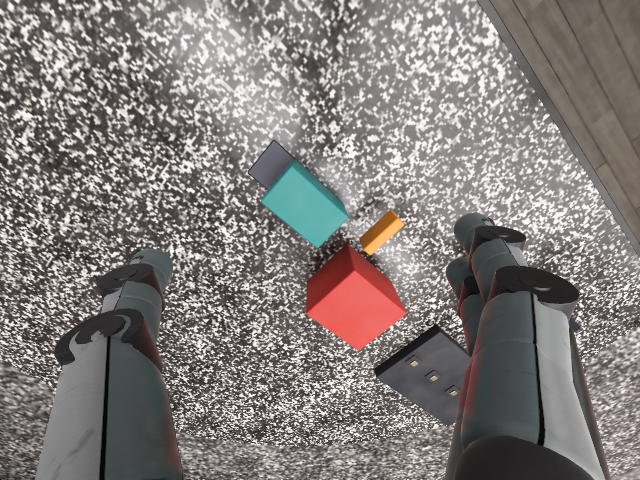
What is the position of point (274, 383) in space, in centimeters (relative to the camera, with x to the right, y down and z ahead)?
(-7.8, 24.6, 45.8)

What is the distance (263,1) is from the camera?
24.6 centimetres

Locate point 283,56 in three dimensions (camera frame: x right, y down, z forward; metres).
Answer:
(-0.036, -0.181, 0.264)

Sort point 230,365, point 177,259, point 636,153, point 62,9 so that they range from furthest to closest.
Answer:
1. point 636,153
2. point 230,365
3. point 177,259
4. point 62,9

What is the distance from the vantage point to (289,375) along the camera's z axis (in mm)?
451

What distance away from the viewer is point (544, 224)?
13.73 inches

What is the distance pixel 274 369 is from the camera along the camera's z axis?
44.4cm

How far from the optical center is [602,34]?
1017 millimetres

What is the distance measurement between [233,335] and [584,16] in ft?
5.218

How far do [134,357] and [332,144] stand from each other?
0.277 metres

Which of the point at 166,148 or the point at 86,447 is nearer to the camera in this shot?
the point at 86,447

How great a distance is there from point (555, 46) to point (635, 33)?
29.9cm

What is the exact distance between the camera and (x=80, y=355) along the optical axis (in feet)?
0.215

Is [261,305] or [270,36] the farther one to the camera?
[261,305]

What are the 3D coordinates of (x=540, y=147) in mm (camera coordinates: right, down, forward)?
(254, -107, 308)

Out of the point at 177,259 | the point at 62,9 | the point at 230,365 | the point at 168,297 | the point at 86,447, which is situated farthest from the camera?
the point at 230,365

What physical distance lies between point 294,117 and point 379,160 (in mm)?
106

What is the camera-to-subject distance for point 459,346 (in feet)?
1.367

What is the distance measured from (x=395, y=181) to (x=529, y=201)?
0.174 metres

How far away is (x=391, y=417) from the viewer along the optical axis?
1.660 feet

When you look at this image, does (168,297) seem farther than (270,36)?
Yes

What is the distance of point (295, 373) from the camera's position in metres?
0.449

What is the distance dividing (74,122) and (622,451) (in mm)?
1123
